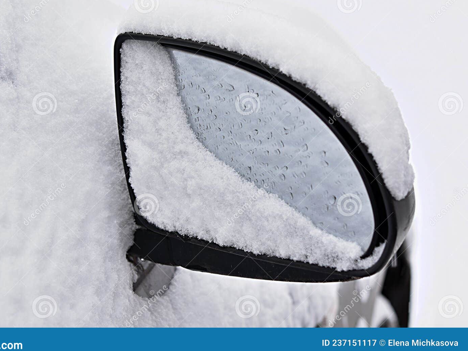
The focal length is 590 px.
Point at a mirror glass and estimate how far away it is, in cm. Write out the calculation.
Position in the image: (274, 144)
Endpoints: (167, 50), (372, 228)
Size in the image = sqrt((372 - 167)**2 + (228 - 50)**2) = 271 px
Physical size ~ 19.6 cm
Depth = focal length * physical size / size in the image = 590 * 19.6 / 271 = 42.7 cm
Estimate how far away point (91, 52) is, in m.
0.48
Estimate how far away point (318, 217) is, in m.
0.43
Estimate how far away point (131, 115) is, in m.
0.46
